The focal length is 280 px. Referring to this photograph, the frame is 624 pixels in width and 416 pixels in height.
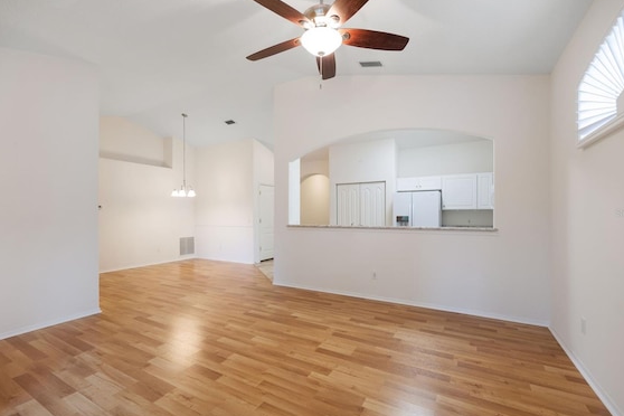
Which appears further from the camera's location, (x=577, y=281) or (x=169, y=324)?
(x=169, y=324)

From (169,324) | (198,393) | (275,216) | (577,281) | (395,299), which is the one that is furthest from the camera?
(275,216)

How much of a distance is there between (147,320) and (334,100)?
12.9 ft

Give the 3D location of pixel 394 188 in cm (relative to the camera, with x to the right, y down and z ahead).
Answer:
(171, -40, 606)

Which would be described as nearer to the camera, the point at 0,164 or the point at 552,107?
the point at 0,164

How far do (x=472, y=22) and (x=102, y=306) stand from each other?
17.3ft

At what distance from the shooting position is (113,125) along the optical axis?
6.10m

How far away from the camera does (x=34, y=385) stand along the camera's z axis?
1.96 meters

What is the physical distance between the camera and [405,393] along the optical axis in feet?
6.53

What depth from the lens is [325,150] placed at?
717 cm

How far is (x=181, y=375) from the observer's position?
6.97 feet

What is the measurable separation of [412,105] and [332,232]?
2.11 m

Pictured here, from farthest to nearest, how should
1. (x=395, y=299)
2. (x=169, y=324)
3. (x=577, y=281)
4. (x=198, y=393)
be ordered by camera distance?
(x=395, y=299)
(x=169, y=324)
(x=577, y=281)
(x=198, y=393)

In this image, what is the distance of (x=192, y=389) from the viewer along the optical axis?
1.95 meters

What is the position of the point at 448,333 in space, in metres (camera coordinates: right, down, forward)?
(1.42, 1.31, 3.00)

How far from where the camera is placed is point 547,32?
2589mm

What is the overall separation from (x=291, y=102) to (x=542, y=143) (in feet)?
11.3

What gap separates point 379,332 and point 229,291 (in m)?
2.53

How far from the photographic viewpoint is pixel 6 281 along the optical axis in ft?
8.97

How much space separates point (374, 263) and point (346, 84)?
2.69 m

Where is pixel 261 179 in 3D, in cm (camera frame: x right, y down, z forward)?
(-134, -73, 724)

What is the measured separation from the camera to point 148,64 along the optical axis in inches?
147

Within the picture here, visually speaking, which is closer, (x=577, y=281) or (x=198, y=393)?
(x=198, y=393)
